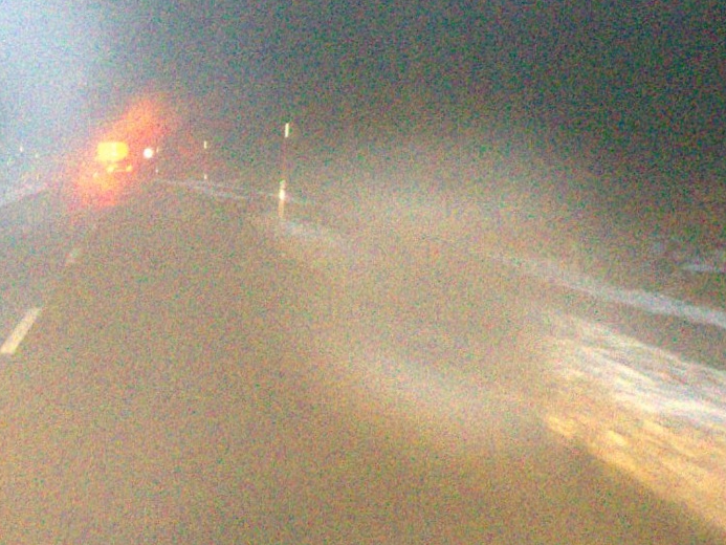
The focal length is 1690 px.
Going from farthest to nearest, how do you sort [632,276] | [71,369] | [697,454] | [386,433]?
[632,276] → [71,369] → [386,433] → [697,454]

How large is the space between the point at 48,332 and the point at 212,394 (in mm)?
3912

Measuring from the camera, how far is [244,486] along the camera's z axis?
820 cm

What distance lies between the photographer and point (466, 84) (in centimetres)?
3662

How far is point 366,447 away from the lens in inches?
371

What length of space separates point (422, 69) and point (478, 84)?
7142 mm

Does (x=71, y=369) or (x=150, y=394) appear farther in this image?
(x=71, y=369)

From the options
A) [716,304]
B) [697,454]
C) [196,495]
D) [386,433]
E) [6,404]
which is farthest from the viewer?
[716,304]

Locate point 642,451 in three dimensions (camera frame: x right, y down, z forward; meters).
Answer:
(1.42, 0.86, 8.99)

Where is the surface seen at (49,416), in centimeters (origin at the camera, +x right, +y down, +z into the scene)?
(-190, 83, 1019)

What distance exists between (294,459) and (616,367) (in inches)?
149

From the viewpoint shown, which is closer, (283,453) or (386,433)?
(283,453)

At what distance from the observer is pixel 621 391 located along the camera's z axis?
10.8 m

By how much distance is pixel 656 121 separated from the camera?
27.4 m

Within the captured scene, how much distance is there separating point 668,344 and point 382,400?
3.92 metres

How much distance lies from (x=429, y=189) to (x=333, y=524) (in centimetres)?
3695

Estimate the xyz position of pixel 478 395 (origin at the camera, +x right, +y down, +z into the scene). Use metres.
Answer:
(0.75, 0.77, 11.40)

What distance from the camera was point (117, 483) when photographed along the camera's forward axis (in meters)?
8.11

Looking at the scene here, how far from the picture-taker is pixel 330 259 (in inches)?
996

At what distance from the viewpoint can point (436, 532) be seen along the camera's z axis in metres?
7.38

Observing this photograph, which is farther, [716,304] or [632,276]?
[632,276]

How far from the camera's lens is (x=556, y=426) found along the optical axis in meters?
10.2

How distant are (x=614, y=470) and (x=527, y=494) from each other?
1.12 m
